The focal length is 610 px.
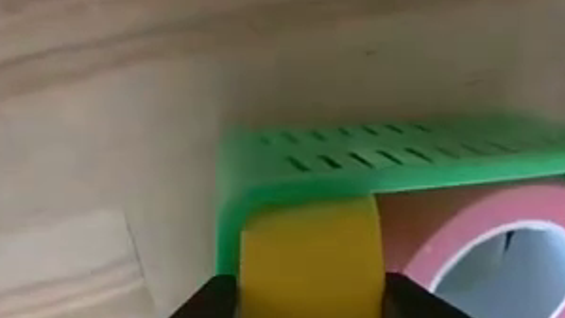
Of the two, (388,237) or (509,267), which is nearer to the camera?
(388,237)

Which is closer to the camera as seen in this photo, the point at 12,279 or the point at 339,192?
the point at 339,192

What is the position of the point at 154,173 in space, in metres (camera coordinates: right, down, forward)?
(-0.033, 0.004, 0.157)

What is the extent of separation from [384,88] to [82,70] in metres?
0.079

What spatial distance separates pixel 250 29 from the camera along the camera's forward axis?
0.490 ft

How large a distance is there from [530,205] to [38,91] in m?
0.111

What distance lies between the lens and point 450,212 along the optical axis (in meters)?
0.125

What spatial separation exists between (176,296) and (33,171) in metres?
0.057

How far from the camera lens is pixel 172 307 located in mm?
179

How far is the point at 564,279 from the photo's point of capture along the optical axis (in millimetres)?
145

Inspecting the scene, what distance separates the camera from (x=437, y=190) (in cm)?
12.8

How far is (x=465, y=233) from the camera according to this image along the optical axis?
127mm

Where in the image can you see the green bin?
[471,152]

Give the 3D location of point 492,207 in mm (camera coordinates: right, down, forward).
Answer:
(42, 10, 126)

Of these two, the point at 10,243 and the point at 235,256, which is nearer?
the point at 235,256

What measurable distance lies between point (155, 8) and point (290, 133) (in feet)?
0.154

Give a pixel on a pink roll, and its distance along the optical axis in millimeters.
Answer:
[501, 254], 155 millimeters

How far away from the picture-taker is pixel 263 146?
14.9 centimetres

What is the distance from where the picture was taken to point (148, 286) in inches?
6.78
